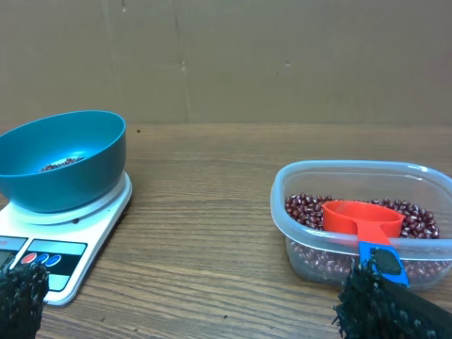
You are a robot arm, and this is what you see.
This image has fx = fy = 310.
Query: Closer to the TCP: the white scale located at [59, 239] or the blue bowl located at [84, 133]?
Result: The white scale
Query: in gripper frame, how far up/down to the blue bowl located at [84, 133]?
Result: Down 66 mm
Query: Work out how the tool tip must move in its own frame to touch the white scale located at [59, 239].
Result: Left 152 mm, down 138 mm, forward 197 mm
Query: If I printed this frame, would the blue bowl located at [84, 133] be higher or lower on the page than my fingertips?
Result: Higher
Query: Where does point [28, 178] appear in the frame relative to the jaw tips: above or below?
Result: Above
